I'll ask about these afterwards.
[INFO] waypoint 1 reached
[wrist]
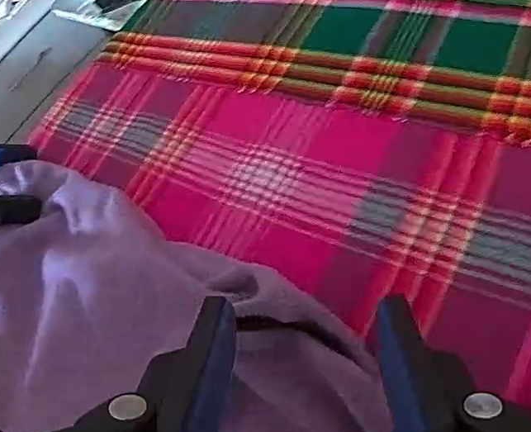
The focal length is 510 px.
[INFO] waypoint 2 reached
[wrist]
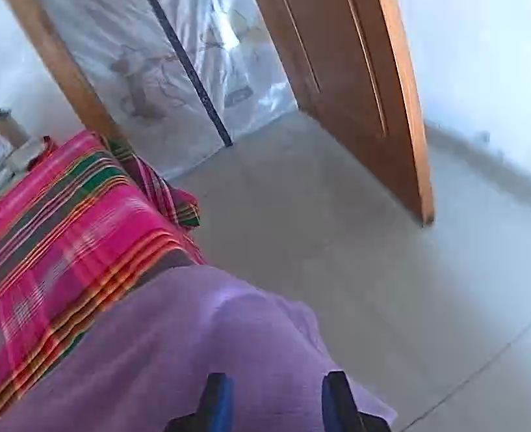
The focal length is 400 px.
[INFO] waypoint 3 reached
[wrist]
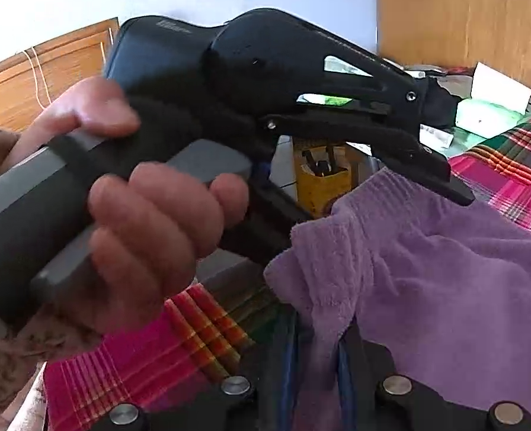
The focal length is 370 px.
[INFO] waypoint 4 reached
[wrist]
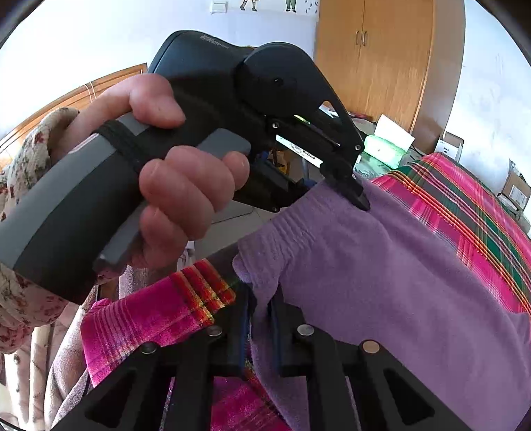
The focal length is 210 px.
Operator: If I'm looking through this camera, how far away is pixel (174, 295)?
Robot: around 12.4 cm
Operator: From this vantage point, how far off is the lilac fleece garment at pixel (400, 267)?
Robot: around 13.6 cm
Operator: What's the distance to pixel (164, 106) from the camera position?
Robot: around 6.8 cm
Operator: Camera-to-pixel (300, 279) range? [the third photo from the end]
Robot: around 113.0 cm
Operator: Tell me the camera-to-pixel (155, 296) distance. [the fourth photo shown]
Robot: around 12.2 cm
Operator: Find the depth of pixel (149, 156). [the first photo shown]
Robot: around 28.3 cm
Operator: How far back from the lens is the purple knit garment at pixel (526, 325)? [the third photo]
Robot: around 12.7 cm
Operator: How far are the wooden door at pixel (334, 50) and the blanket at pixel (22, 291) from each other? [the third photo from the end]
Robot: around 107.5 cm
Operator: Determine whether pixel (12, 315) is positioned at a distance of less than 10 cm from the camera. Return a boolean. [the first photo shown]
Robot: false
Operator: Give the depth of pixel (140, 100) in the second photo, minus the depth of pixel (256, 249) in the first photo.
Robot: 140.0 cm
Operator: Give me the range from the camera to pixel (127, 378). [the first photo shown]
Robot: around 19.4 cm
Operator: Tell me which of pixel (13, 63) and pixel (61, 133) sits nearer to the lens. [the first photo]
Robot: pixel (61, 133)
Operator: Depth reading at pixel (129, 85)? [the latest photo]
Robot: around 6.4 cm
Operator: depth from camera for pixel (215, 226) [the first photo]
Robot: around 23.5 cm
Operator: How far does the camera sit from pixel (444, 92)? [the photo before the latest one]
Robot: around 70.5 cm
